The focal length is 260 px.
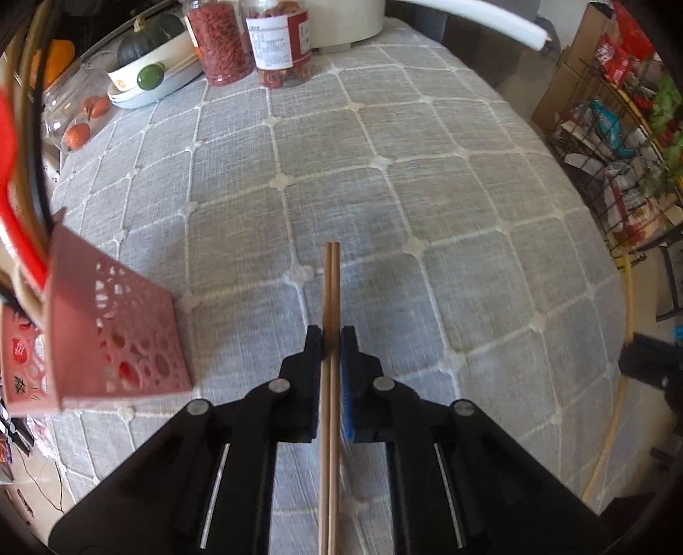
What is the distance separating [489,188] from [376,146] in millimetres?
92

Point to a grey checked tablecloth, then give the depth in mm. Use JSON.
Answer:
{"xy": [427, 179], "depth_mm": 168}

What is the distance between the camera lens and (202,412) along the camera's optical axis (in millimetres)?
61

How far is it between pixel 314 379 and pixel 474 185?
0.170 meters

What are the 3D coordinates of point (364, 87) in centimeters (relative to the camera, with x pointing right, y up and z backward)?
(3.3, 17.4, -20.7)

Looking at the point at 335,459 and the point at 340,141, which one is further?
the point at 340,141

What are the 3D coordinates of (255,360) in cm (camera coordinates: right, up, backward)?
(-4.1, -5.0, -13.4)

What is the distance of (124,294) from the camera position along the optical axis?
9.7 cm

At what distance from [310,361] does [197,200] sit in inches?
5.79

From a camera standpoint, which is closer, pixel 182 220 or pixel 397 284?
pixel 397 284

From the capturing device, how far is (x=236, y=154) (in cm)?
18.5

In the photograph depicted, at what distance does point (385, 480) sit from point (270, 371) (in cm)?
9.0

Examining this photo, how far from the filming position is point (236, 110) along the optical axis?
0.205m

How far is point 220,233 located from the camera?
6.35 inches

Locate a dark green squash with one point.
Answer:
[142,44]

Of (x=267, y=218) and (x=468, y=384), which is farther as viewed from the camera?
(x=267, y=218)

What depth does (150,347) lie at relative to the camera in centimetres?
10.5

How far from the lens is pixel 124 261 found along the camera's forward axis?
15.8 centimetres

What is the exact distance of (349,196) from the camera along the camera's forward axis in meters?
0.166
